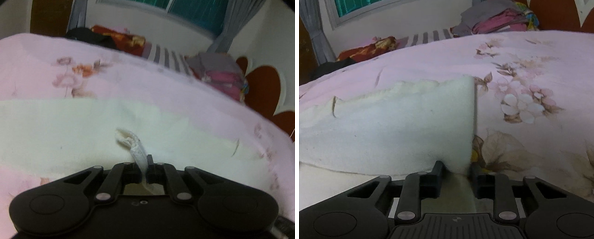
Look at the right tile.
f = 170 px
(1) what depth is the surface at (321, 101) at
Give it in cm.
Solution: 31 centimeters.
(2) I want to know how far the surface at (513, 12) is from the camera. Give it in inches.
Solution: 39 inches.
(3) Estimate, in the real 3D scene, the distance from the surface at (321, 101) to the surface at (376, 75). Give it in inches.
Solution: 6 inches.
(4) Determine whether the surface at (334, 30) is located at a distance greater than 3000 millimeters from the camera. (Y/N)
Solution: N.
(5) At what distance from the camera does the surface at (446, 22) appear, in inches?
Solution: 63 inches.
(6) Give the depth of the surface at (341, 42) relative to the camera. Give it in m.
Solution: 1.56 meters.
